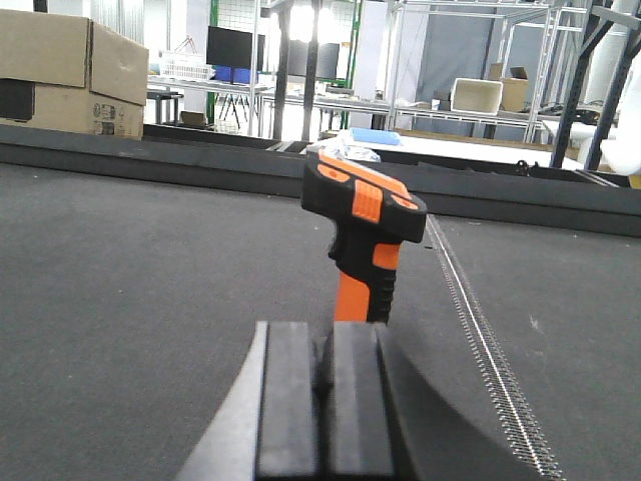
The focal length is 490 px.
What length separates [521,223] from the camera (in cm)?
94.2

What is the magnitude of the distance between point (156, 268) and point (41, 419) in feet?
0.889

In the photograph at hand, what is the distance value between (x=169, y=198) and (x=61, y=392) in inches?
21.54

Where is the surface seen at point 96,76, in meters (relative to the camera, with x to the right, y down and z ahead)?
(-0.447, -0.304, 1.002)

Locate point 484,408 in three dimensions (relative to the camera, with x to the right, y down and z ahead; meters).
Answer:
(0.130, 0.143, 0.398)

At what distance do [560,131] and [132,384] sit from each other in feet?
6.205

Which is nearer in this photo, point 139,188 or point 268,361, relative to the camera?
point 268,361

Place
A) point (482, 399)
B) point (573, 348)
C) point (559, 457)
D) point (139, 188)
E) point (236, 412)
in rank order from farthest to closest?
point (139, 188), point (573, 348), point (482, 399), point (559, 457), point (236, 412)

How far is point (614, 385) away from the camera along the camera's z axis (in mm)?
447

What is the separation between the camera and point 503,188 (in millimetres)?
932

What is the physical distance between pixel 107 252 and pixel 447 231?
1.737 ft

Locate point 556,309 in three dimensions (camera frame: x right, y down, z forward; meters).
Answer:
(0.278, 0.095, 0.592)

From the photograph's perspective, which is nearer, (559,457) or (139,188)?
(559,457)

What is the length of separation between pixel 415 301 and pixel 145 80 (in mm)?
952

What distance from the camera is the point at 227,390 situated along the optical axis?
0.390 m

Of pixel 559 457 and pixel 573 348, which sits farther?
pixel 573 348

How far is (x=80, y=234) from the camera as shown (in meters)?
0.680

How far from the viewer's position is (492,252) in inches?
30.33

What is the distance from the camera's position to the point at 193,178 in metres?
0.983

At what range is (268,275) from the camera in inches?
23.92

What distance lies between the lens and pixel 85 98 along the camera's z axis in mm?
989

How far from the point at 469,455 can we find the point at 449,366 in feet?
1.312

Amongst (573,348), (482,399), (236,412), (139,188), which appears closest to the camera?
(236,412)
